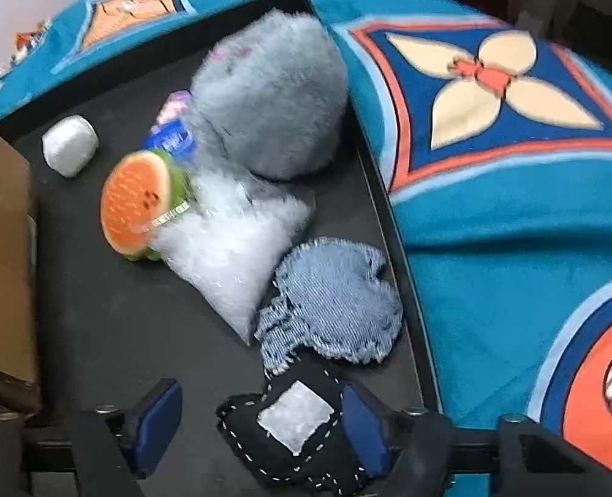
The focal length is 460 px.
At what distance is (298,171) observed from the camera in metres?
0.237

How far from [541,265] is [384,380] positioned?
0.094m

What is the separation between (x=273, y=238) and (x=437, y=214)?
0.083 metres

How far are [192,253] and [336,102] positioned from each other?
101 mm

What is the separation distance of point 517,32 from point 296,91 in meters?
0.190

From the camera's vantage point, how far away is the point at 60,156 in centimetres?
29.1

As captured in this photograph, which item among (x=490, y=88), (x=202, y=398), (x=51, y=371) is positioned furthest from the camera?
(x=490, y=88)

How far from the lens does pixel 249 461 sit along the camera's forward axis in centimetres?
16.8

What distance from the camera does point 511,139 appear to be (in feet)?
0.776

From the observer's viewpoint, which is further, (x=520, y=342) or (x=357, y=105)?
(x=357, y=105)

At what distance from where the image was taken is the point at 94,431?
0.076 meters

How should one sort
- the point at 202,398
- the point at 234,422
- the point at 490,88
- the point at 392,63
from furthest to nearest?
1. the point at 392,63
2. the point at 490,88
3. the point at 202,398
4. the point at 234,422

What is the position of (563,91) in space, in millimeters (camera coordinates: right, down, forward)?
(163, -100, 242)

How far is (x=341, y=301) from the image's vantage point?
0.623 feet

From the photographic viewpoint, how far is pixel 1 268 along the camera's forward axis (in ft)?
0.688

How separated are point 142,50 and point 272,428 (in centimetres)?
31.3

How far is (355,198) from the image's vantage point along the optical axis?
0.236 metres

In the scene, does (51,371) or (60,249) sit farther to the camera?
(60,249)

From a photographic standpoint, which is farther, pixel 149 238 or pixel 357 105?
pixel 357 105

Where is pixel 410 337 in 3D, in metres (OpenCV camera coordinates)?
(0.045, 0.037, 0.189)

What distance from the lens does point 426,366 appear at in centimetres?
16.3

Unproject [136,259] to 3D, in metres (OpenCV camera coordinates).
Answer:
(-0.092, 0.005, 0.237)

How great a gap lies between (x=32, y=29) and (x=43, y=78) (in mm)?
1079
